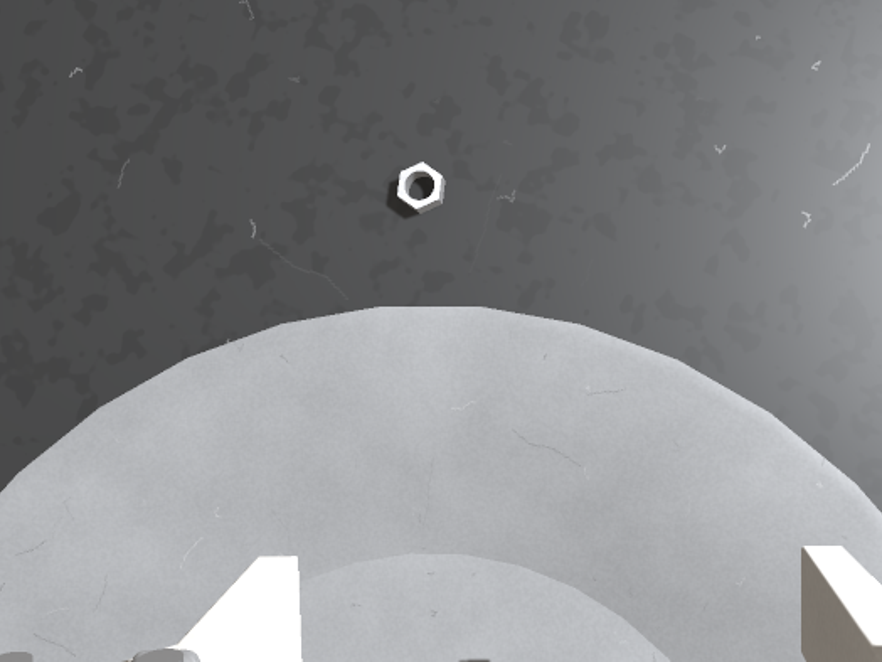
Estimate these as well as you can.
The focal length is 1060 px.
How big is the sideways gap from the hand to the nut, and which way?
[A] left by 3.1 centimeters
[B] right by 3.1 centimeters
[A] left by 3.1 centimeters
Vertically, in the tool's frame, how far is it from the tool tip's line to the nut?
[A] up by 5.8 centimeters
[B] down by 5.8 centimeters
[A] up by 5.8 centimeters
Give me the in-plane correction for aiming the gripper at the spot at x=615, y=420.
right by 1.4 centimeters, up by 0.7 centimeters
How much approach distance remains between the fingertips and the nut?
[A] 2.1 centimeters
[B] 3.6 centimeters
[C] 6.2 centimeters
[D] 10.7 centimeters
[D] 10.7 centimeters
does the tool need to go right to center on the spot at x=293, y=462
[A] Yes
[B] No
[B] No
What forward advance puts the fingertips level with the spot at x=293, y=462?
[A] 38.5 centimeters
[B] 17.8 centimeters
[C] 3.8 centimeters
[D] 8.2 centimeters
[D] 8.2 centimeters
